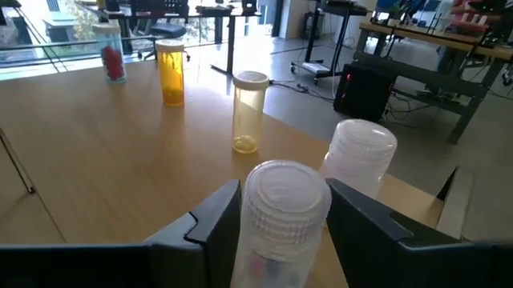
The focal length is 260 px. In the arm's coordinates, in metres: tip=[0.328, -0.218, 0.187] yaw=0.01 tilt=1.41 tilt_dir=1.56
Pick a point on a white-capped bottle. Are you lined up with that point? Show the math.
White-capped bottle: at (282, 210)
Going straight down, the gripper lands at: (286, 188)
Offset right in the image ≈ -0.004 m
Offset up in the image ≈ -0.022 m
Image right, in the arm's axes = (cos(yaw), sin(yaw)) = (cos(0.01), sin(0.01)) = (1.000, 0.010)
Image up, in the arm's axes = (-sin(yaw), cos(yaw)) = (-0.010, 1.000)
Move = offset right · image right + offset up · image up = -0.004 · (1.000, 0.010) + (-0.022) · (-0.010, 1.000) = (-0.004, -0.022) m
New position = tip + move = (0.328, -0.218) + (-0.004, -0.022) = (0.324, -0.240) m
Distance to move = √((-0.004)² + (-0.022)²) = 0.022 m
Lined up (within 0.02 m)? 0.022 ≥ 0.02, so no
